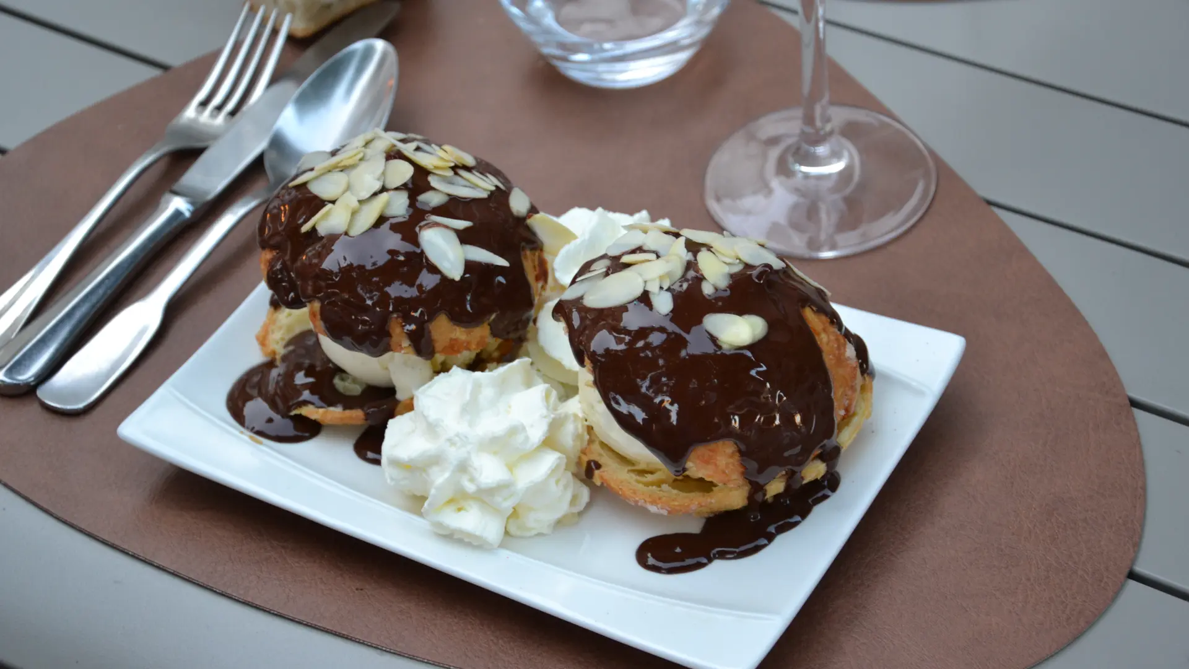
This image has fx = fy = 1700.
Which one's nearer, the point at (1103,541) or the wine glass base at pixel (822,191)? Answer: The point at (1103,541).
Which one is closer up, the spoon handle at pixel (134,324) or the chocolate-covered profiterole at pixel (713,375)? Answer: The chocolate-covered profiterole.
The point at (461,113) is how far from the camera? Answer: ~61.5cm.
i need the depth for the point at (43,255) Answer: ~57.2cm.
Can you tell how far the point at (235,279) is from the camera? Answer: ~55.9cm.
